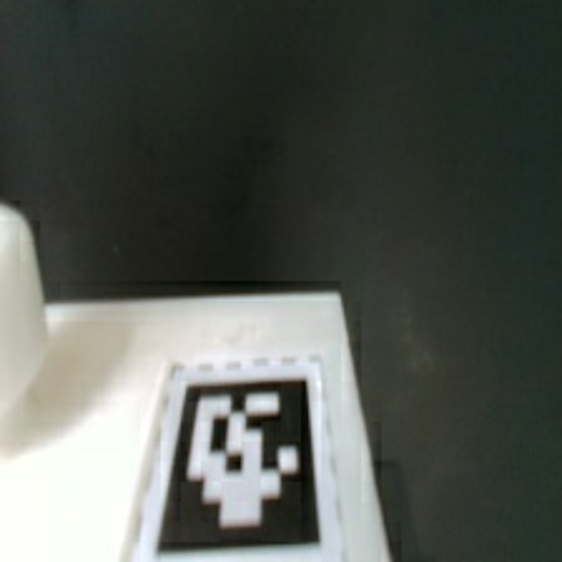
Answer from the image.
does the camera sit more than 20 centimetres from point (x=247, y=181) no
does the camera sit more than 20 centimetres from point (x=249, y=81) no
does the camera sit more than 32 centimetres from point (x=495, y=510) no
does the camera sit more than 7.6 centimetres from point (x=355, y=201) yes
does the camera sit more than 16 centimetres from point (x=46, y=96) no
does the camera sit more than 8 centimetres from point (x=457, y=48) yes
